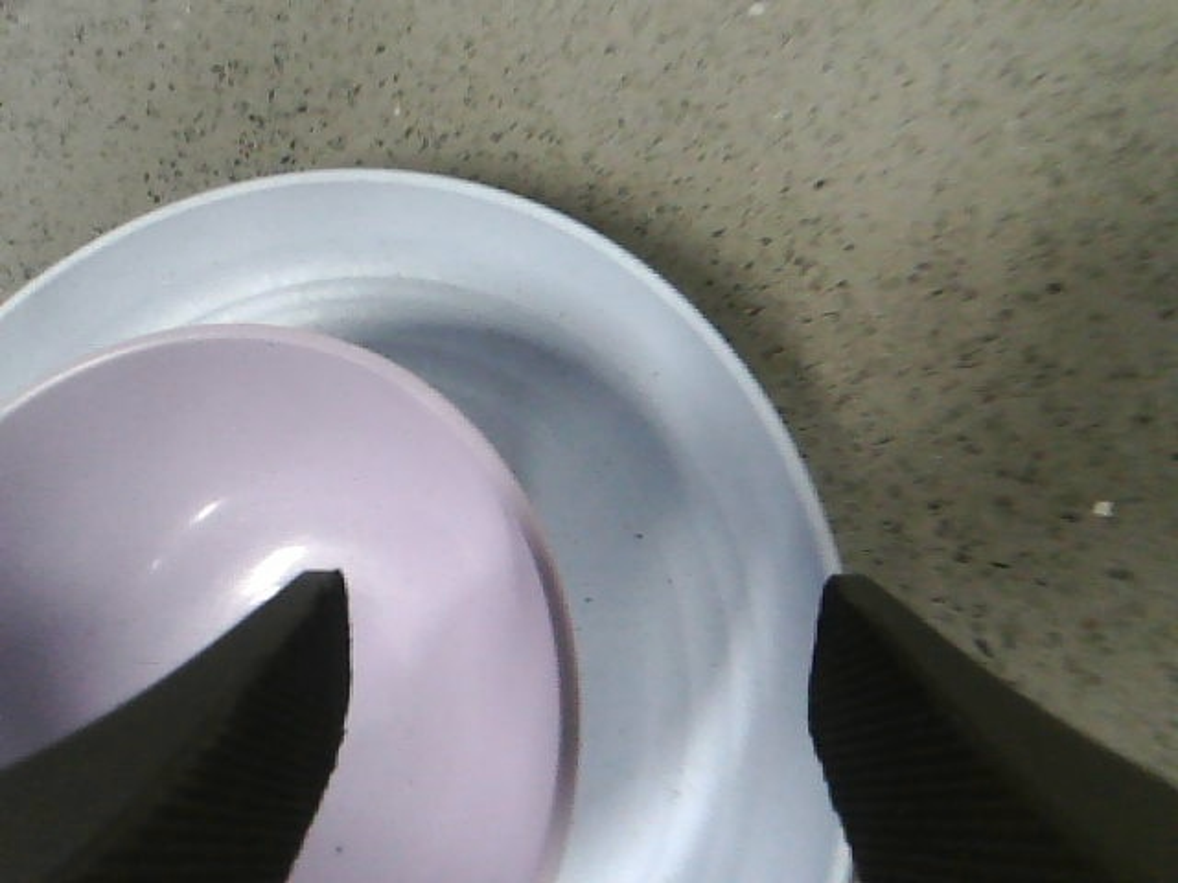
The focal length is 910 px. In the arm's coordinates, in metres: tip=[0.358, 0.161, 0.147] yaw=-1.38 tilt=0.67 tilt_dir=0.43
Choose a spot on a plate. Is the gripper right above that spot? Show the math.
Plate: pixel (656, 464)
Where the gripper would land: (641, 650)
Error right in the picture: about 0.004 m
Error up in the picture: about 0.036 m
Picture right, in the arm's axes = (cos(yaw), sin(yaw)) = (cos(-1.38), sin(-1.38)) = (0.190, -0.982)
Picture up, in the arm's axes = (-sin(yaw), cos(yaw)) = (0.982, 0.190)
Move = error right * picture right + error up * picture up = 0.004 * (0.190, -0.982) + 0.036 * (0.982, 0.190) = (0.036, 0.003) m
Goal = tip + move = (0.358, 0.161) + (0.036, 0.003) = (0.394, 0.164) m
Length of the move = sqrt(0.036^2 + 0.003^2) = 0.036 m
Lined up (within 0.02 m)? 0.036 >= 0.02, so no
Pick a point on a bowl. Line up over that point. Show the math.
Bowl: pixel (203, 464)
Where the gripper would land: (641, 650)
Error right in the picture: about -0.088 m
Error up in the picture: about 0.035 m
Picture right, in the arm's axes = (cos(yaw), sin(yaw)) = (cos(-1.38), sin(-1.38)) = (0.190, -0.982)
Picture up, in the arm's axes = (-sin(yaw), cos(yaw)) = (0.982, 0.190)
Move = error right * picture right + error up * picture up = -0.088 * (0.190, -0.982) + 0.035 * (0.982, 0.190) = (0.018, 0.093) m
Goal = tip + move = (0.358, 0.161) + (0.018, 0.093) = (0.376, 0.254) m
Length of the move = sqrt(0.018^2 + 0.093^2) = 0.095 m
Lined up already (within 0.02 m)? 0.095 >= 0.02, so no
